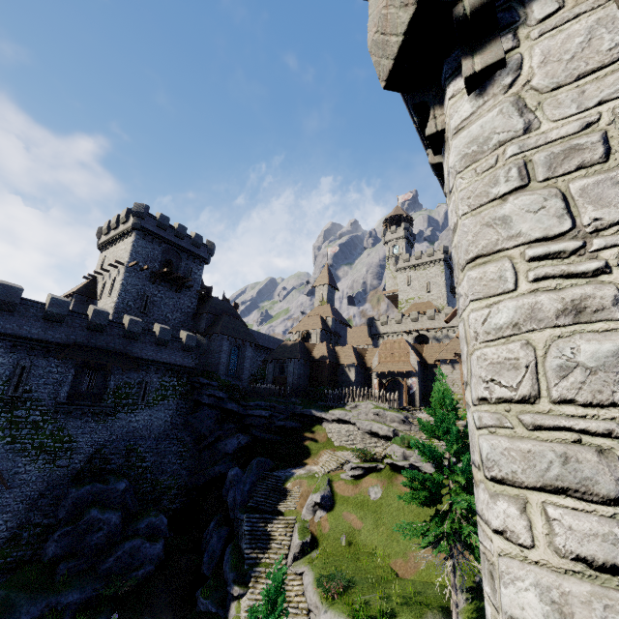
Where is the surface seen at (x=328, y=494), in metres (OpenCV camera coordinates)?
(1.53, 14.98, 25.03)

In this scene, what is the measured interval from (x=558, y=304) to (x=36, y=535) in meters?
32.8

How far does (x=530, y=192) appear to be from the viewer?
2.19m

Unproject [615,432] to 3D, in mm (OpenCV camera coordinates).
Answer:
(1583, 638, 1601)

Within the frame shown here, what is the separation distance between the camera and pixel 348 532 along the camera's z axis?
21.9 meters

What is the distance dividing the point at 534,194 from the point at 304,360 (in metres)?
44.2

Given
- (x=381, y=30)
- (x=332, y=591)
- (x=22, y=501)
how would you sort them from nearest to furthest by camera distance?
(x=381, y=30) < (x=332, y=591) < (x=22, y=501)

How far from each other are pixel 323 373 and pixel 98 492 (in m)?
28.4

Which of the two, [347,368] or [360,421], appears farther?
[347,368]

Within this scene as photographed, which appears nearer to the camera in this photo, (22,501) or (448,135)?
(448,135)

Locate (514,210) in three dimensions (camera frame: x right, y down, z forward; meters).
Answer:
(1.48, -0.72, 2.24)

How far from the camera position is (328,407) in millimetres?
38375

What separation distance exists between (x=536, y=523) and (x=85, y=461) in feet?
107

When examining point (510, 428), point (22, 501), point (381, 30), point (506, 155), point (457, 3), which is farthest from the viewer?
point (22, 501)

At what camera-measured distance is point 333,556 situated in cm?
2020

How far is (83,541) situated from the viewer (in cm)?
2155

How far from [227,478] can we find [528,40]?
33399mm

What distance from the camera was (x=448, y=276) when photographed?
64500mm

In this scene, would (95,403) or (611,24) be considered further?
(95,403)

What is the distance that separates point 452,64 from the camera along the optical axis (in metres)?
3.13

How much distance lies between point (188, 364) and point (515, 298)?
3511 cm

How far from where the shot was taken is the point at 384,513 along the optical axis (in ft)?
73.5

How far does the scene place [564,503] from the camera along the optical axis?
1651 millimetres
